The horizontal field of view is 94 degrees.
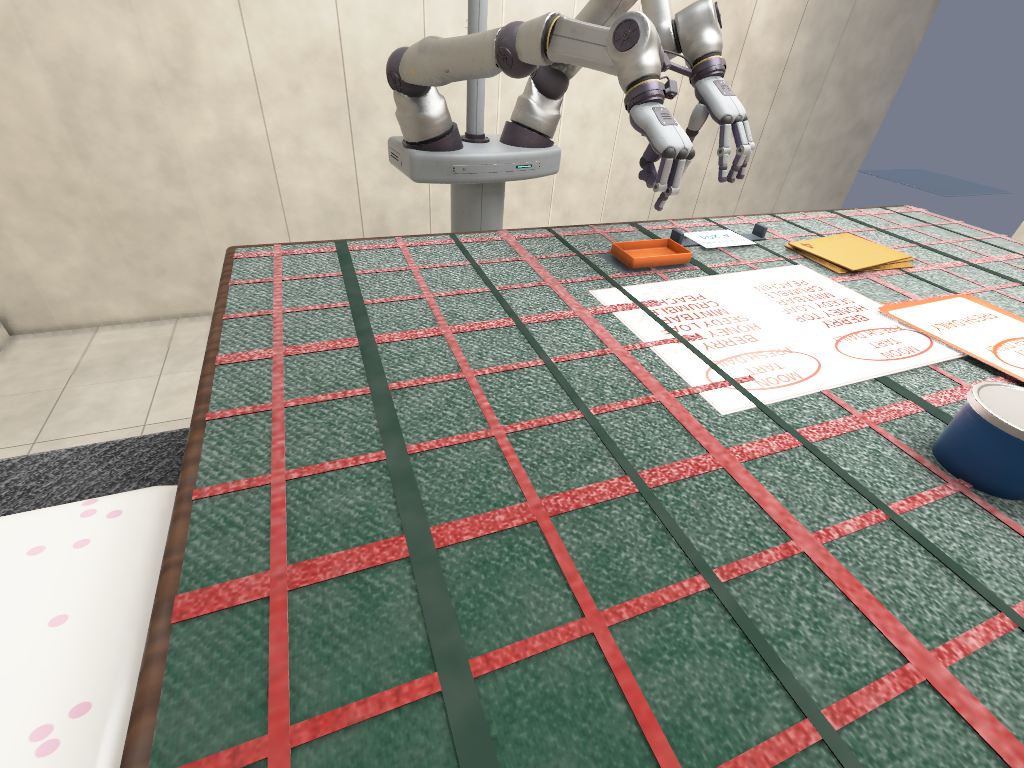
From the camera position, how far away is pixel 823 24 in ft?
7.53

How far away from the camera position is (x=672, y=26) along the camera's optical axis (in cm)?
89.1

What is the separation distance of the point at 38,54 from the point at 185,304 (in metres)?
0.87

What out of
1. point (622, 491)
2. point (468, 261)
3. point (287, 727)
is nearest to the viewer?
point (287, 727)

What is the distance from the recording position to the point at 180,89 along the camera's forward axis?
5.245 feet

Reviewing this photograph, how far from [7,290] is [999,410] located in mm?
2700

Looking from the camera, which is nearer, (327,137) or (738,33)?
(327,137)

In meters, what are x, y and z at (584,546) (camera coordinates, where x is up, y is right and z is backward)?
(-0.141, 0.063, -0.414)

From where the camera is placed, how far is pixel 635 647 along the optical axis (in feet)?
1.14

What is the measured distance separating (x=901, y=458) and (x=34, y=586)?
91.4 cm

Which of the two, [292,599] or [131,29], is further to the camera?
[131,29]

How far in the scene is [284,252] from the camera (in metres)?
0.85

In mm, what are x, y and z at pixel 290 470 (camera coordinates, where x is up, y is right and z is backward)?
(-83, -212, -454)

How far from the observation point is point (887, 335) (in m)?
0.76

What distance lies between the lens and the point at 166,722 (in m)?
0.29

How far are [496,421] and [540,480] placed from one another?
0.09 m

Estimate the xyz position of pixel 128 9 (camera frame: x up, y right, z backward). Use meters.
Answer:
(1.143, -1.170, -1.450)

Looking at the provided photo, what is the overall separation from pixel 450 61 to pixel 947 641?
4.019 feet

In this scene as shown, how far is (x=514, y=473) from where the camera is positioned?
0.47 m

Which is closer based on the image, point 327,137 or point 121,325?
point 327,137

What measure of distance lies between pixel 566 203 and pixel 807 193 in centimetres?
165.2

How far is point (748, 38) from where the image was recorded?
2.20m

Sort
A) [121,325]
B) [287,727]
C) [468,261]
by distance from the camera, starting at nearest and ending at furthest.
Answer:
[287,727], [468,261], [121,325]
